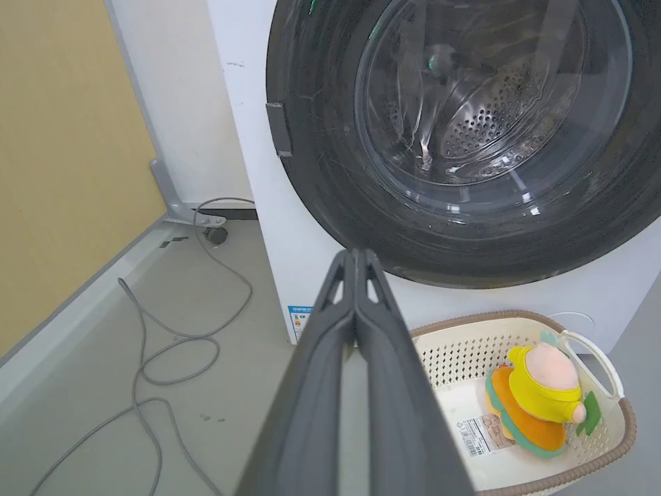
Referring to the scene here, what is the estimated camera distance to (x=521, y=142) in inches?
16.92

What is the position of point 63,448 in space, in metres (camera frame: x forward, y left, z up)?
(0.626, 0.473, -0.356)

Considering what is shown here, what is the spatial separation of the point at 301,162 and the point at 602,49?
36.6 cm

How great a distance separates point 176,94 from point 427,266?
0.905m

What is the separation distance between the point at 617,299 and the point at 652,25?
40.3 centimetres

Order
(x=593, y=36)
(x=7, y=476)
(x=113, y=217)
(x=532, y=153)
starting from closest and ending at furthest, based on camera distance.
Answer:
(x=593, y=36) → (x=532, y=153) → (x=7, y=476) → (x=113, y=217)

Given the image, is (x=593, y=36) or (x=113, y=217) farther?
(x=113, y=217)

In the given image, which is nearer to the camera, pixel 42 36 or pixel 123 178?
pixel 42 36

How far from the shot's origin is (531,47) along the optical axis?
14.18 inches

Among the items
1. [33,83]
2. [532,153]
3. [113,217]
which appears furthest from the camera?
[113,217]

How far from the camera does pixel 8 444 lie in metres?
0.642

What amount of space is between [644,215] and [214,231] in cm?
104.6

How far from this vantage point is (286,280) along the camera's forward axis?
0.589 metres

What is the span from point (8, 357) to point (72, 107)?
1.827 feet

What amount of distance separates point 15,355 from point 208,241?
52.8 centimetres

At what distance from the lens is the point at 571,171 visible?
40.5 centimetres

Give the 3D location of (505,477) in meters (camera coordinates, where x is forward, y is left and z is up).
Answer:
(0.473, -0.256, -0.339)

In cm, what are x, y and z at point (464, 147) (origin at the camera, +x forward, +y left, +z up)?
(44.8, -18.4, 14.0)

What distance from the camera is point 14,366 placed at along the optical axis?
0.736 m

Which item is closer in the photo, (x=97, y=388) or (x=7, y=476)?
(x=7, y=476)

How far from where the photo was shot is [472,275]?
46.6 cm

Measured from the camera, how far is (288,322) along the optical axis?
661mm

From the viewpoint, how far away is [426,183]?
0.477 meters
